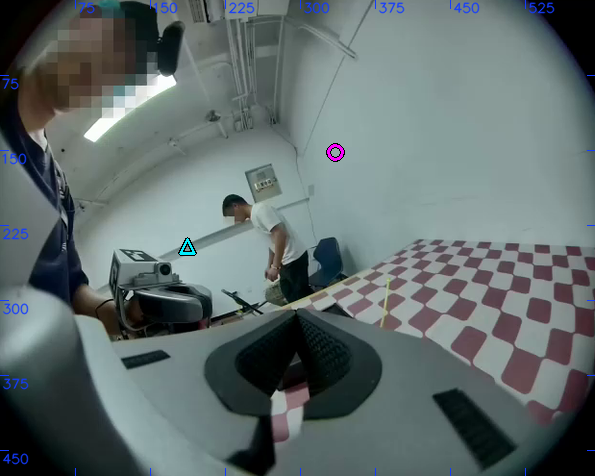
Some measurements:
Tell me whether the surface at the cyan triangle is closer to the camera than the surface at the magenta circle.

No

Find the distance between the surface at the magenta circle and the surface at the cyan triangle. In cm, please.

265

